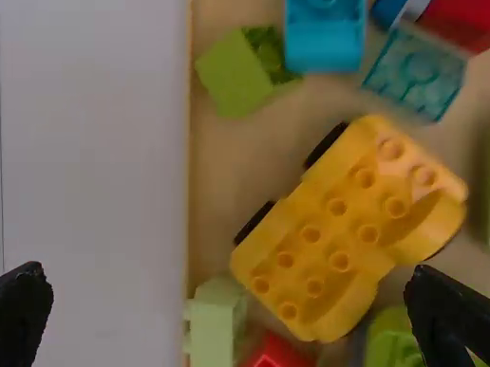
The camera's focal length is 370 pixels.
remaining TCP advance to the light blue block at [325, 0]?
Around 10.4 centimeters forward.
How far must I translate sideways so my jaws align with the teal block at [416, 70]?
Probably 7.9 centimeters right.
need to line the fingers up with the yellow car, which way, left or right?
Right, judging by the image.
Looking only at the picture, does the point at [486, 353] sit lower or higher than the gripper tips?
In the picture, the point at [486, 353] appears lower than the gripper tips.
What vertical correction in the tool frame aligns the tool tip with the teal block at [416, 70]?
In the gripper frame, the vertical correction needed to align with the teal block at [416, 70] is 3.5 centimeters up.
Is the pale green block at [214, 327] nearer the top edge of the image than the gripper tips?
No.
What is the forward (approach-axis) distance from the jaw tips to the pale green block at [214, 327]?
Estimated 4.6 centimeters.
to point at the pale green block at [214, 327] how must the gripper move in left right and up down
0.5 centimeters left and 7.4 centimeters down to line up with the pale green block at [214, 327].
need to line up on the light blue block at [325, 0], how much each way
Needs 4.3 centimeters right and 6.1 centimeters up to point at the light blue block at [325, 0].
